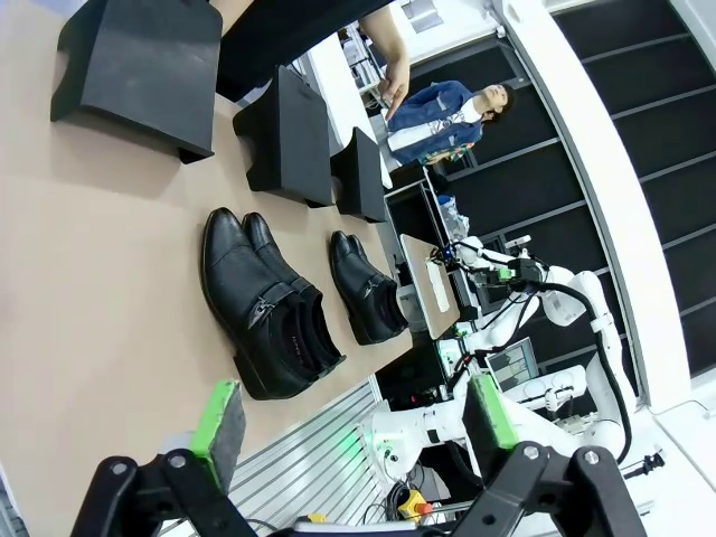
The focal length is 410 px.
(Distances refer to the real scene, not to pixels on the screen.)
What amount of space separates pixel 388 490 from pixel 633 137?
14.459 ft

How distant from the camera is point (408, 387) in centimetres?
213.5

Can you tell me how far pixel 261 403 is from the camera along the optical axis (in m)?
0.53

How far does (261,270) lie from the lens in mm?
528

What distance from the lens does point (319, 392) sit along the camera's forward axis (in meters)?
0.68

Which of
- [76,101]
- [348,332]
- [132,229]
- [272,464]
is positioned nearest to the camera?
[76,101]

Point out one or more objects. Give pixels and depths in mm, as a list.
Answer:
- table (101,281): 358 mm

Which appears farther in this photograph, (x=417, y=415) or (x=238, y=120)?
(x=417, y=415)

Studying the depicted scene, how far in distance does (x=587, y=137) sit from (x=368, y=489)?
427.6cm

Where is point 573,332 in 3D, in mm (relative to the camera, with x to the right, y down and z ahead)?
(2534, 683, 4277)

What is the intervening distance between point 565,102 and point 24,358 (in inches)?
190.92

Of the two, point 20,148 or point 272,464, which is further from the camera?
point 272,464

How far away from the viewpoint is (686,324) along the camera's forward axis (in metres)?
3.38

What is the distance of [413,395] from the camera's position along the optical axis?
216.2 centimetres

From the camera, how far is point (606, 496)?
0.08m

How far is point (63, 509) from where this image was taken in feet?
0.75

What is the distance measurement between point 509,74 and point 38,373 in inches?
203.66

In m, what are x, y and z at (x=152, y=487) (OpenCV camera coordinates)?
(-0.055, 0.057, 0.088)
